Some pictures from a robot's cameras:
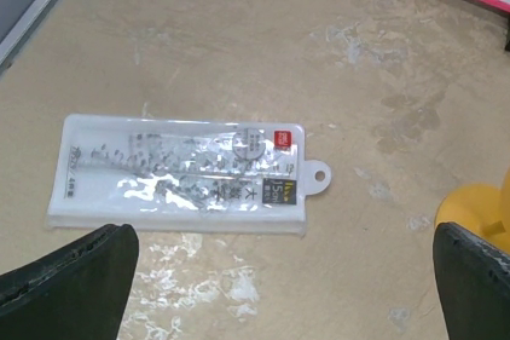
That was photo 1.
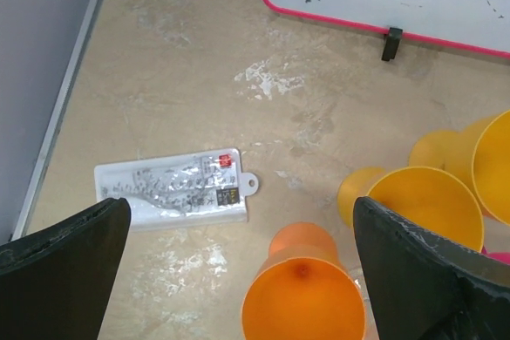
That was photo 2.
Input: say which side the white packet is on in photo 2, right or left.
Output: left
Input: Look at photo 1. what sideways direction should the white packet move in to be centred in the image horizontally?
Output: right
